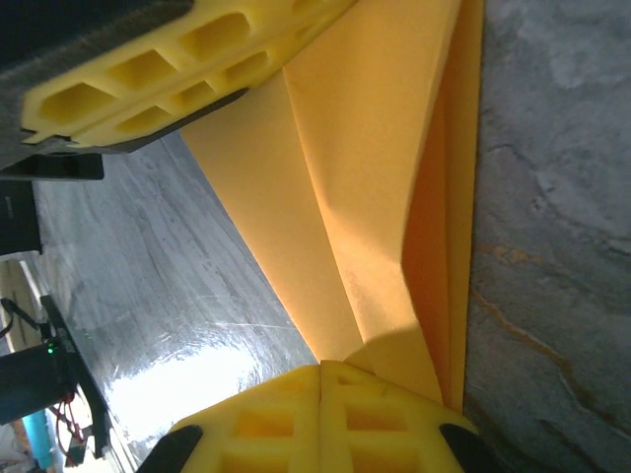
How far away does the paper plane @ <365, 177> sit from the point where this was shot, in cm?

~7.2 cm

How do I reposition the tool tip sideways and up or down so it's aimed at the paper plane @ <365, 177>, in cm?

right by 0.8 cm, up by 5.1 cm

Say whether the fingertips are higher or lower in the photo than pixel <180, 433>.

higher

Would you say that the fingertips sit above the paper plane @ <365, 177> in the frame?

no

